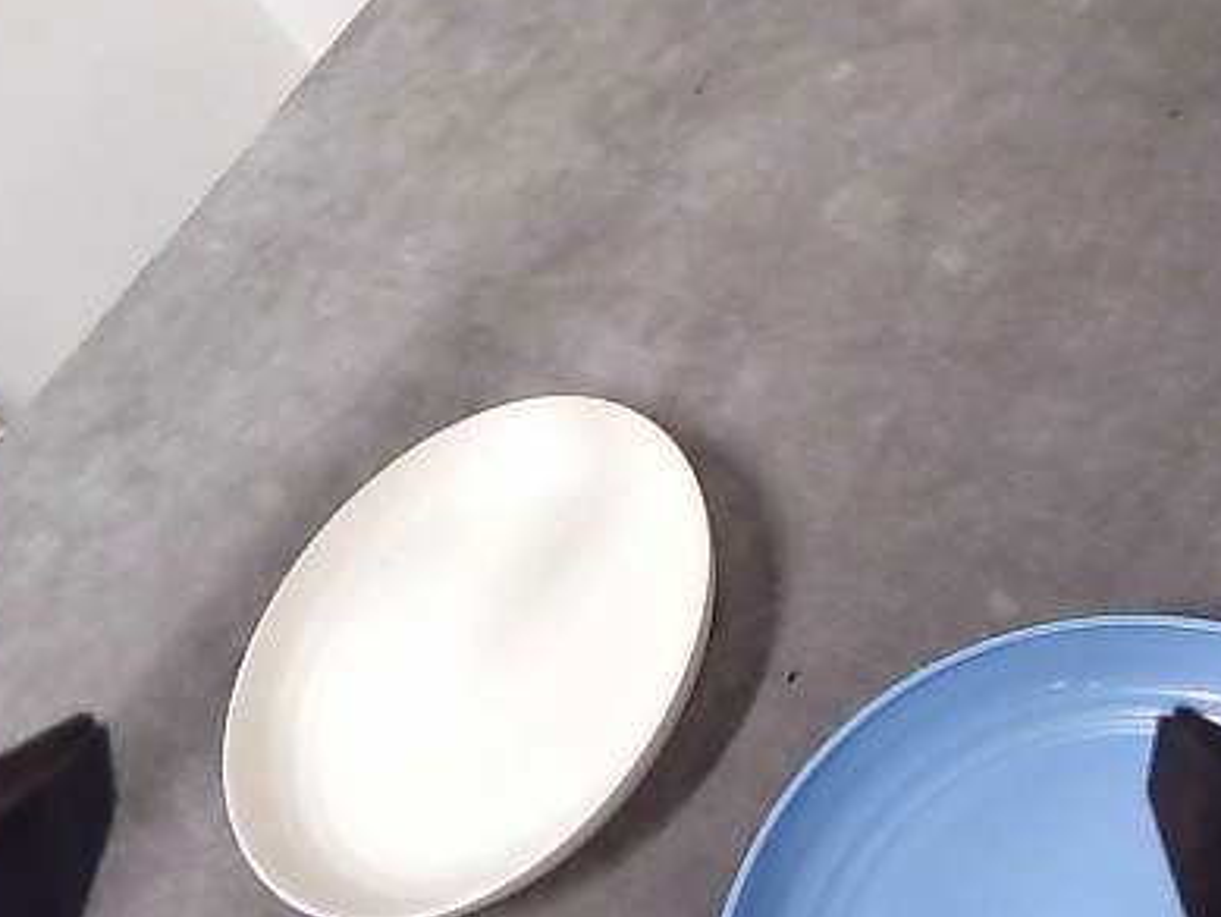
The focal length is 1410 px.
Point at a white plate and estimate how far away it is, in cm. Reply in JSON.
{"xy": [469, 670], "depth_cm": 50.3}
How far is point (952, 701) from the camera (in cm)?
37.5
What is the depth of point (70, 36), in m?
1.338
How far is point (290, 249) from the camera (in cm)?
75.7
